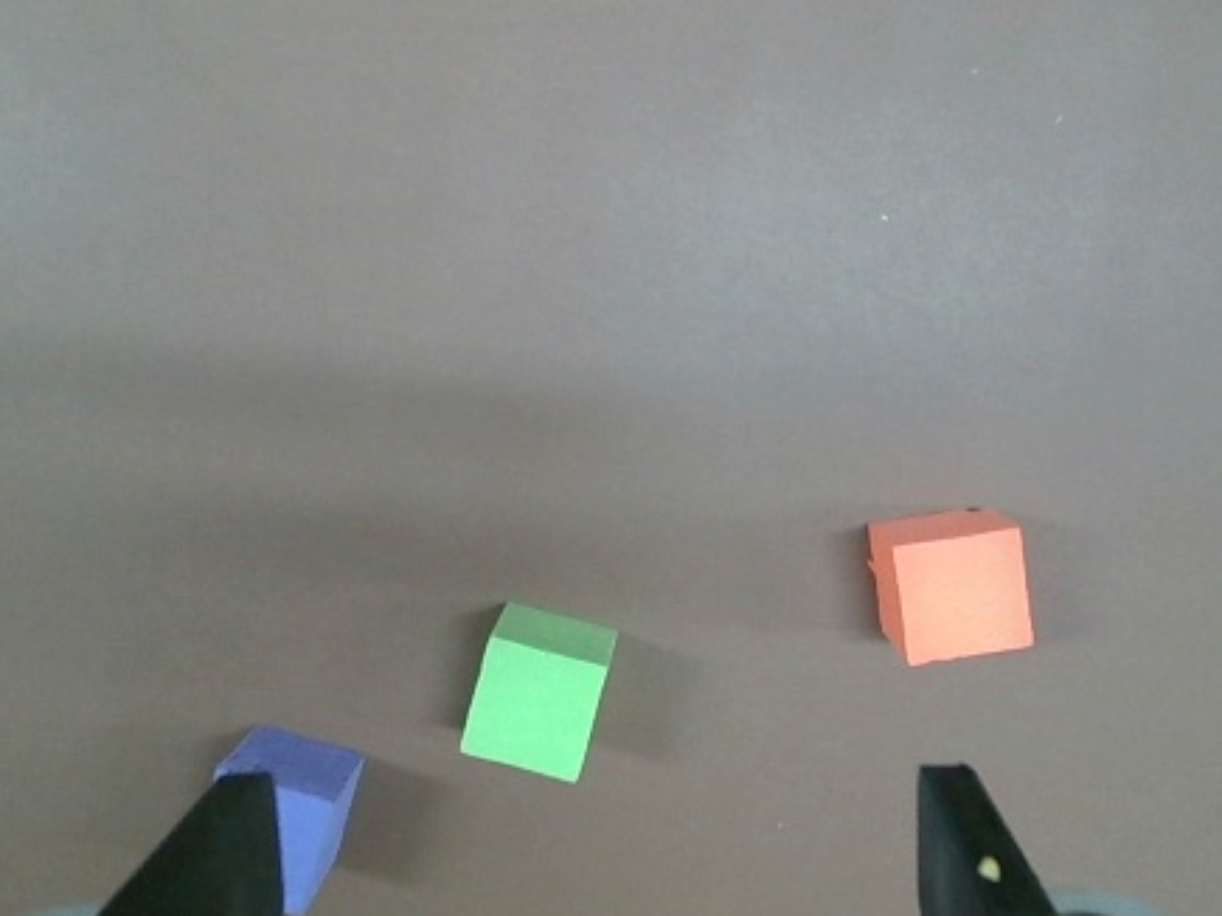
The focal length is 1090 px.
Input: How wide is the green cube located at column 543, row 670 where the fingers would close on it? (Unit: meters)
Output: 0.057 meters.
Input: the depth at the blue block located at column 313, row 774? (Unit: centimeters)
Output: 54.1 centimeters.
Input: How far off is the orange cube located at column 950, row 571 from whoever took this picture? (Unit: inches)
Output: 20.1 inches.
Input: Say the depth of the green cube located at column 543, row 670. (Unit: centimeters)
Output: 51.5 centimeters.
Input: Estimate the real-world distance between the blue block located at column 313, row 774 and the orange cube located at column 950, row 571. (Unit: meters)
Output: 0.330 meters.
